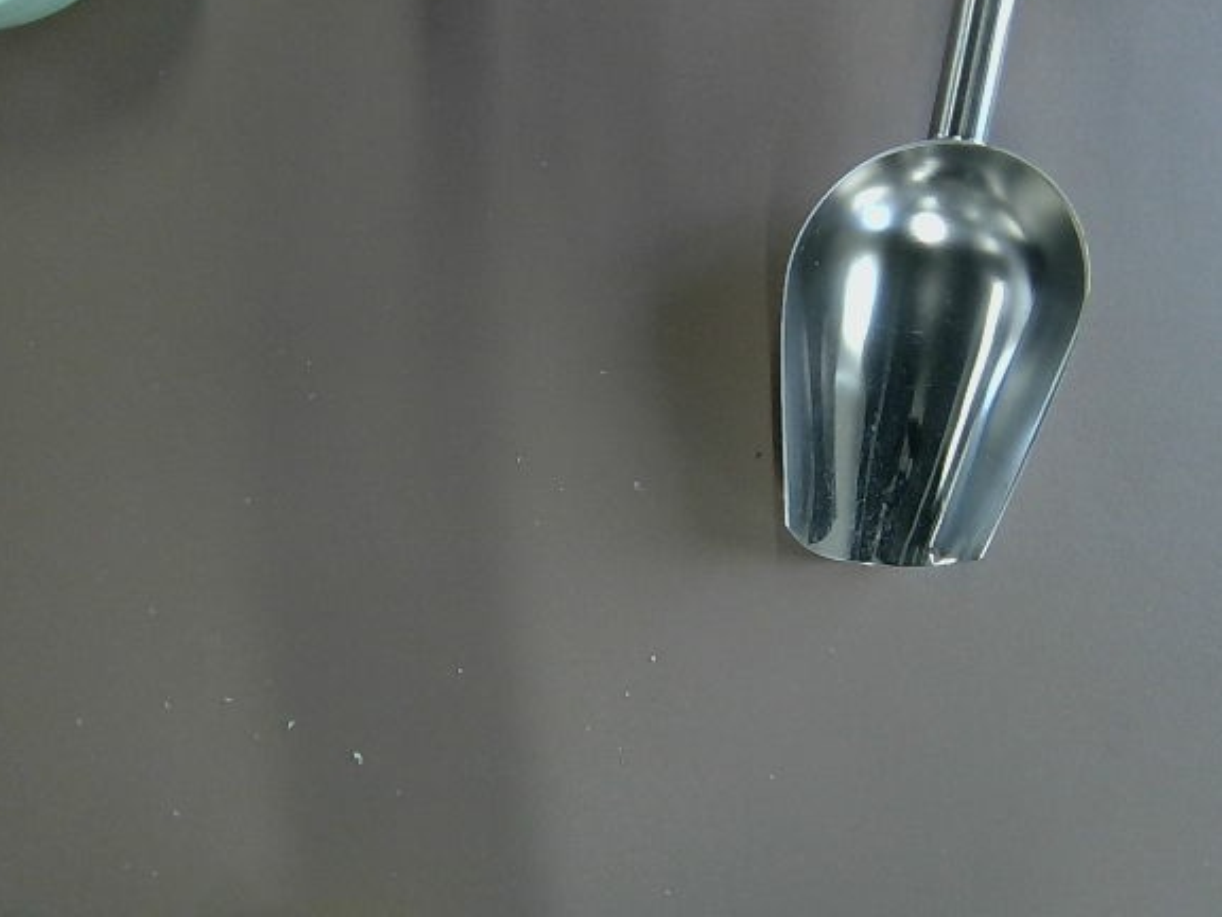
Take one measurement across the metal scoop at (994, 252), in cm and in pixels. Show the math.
Actual size ≈ 8.7 cm
Endpoints: (832, 191), (1087, 287)
Apparent size = sqrt((1087 - 832)^2 + (287 - 191)^2) = 272 px
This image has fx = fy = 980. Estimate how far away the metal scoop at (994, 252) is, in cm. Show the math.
Distance from the camera = focal length * actual size / apparent size = 980 * 8.7 / 272 = 31.3 cm
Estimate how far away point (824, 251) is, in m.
0.318
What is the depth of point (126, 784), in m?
0.356
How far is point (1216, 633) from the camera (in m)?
0.358
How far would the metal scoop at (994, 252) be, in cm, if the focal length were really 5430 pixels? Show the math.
Distance from the camera = focal length * actual size / apparent size = 5430 * 8.7 / 272 = 173.7 cm
